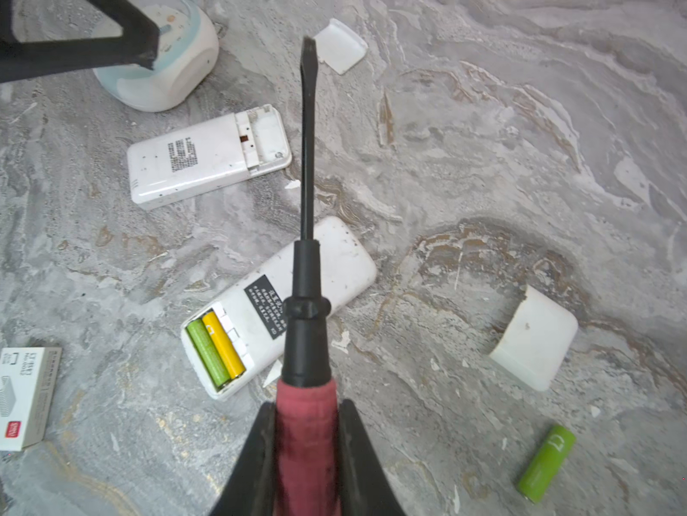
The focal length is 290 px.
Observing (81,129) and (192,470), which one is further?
(81,129)

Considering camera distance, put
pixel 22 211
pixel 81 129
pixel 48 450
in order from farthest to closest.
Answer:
pixel 81 129 > pixel 22 211 > pixel 48 450

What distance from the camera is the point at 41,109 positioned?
0.766ft

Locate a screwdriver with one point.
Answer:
(308,134)

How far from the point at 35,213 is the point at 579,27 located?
0.497 metres

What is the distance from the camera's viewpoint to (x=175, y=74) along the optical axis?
0.218 m

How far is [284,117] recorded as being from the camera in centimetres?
24.5

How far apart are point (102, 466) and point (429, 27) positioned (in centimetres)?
41.7

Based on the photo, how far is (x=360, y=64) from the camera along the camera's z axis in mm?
265

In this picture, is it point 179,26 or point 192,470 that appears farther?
point 179,26

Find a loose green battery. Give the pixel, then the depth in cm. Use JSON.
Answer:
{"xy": [546, 462], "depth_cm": 18.1}

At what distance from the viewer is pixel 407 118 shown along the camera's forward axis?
25.0 centimetres

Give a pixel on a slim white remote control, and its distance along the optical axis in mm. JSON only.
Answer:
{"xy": [345, 260], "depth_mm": 195}

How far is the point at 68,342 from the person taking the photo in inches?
7.21

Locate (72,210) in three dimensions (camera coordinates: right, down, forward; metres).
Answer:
(-0.224, -0.036, 0.209)

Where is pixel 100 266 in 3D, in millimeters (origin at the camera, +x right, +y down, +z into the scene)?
(-188, 7, 199)

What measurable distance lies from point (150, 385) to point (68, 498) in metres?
0.075

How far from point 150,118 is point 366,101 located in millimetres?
193

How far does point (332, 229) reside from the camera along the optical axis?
0.201 m

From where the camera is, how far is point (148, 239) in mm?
207
